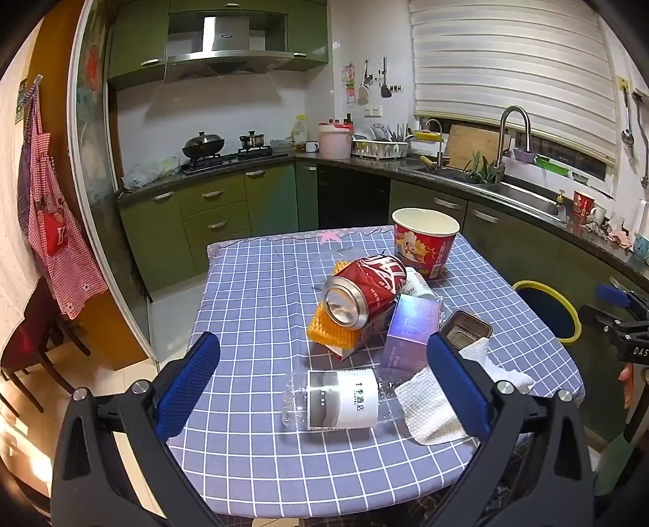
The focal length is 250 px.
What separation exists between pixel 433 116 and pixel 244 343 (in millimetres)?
1710

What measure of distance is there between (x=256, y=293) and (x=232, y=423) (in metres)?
0.246

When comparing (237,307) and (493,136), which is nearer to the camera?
(237,307)

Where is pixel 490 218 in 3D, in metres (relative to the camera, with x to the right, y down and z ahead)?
(0.608, -0.171, 0.747)

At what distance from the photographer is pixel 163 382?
2.68 inches

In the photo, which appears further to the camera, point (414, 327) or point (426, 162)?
point (426, 162)

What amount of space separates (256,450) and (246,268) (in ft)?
1.197

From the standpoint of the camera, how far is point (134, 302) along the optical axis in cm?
110.9

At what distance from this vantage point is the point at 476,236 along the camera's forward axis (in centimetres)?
83.9

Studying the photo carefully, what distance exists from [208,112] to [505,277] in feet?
7.397

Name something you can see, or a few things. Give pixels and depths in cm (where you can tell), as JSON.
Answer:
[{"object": "red cola can", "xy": [365, 290], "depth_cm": 26.3}, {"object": "blue checked cloth", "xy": [252, 292], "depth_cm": 43.8}, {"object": "purple box", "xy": [410, 330], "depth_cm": 24.8}, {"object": "clear plastic bottle", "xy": [337, 399]}, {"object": "red paper bucket", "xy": [424, 241], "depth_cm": 40.7}, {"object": "white paper towel", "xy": [434, 401], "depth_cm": 21.1}]

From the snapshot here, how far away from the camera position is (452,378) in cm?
8.1

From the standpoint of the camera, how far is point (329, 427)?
204 mm

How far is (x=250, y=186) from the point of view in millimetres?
1603

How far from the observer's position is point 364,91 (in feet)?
5.226

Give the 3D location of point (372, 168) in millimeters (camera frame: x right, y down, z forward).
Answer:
(246, -484, 1161)

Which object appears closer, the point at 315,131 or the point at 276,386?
the point at 276,386

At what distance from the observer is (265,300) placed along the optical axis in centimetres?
41.7
